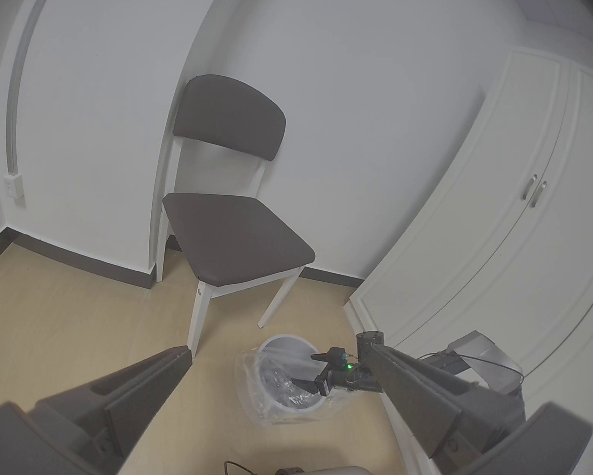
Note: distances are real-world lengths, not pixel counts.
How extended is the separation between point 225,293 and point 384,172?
3.077 feet

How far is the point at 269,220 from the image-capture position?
25.71 inches

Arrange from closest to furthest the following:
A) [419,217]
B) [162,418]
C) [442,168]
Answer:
1. [162,418]
2. [419,217]
3. [442,168]

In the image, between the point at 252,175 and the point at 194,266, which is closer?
the point at 194,266

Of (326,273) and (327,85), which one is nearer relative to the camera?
(327,85)

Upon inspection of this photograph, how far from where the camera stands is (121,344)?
1.421 ft

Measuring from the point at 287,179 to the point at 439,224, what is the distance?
70.8cm

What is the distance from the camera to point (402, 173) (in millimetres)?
977

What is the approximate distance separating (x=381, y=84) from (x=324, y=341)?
1.21 meters

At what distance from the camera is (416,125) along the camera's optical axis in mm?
835

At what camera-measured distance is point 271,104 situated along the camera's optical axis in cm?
58.8

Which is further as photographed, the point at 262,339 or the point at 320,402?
the point at 262,339

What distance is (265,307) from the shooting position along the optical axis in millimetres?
901

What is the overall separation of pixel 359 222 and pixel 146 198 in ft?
3.33

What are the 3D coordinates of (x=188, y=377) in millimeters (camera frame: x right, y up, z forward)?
(-343, -455, 482)

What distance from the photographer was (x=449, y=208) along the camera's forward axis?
74.2 cm

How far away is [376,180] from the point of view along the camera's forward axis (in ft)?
3.18

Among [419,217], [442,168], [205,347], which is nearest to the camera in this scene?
[205,347]

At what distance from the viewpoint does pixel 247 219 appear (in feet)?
1.93

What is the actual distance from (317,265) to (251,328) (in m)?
0.59

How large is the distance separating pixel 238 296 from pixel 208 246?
21.42 inches

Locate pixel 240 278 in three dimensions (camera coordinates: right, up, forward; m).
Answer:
(-0.114, -0.085, 0.387)

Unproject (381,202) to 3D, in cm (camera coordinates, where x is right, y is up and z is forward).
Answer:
(47.4, 19.8, 105.3)
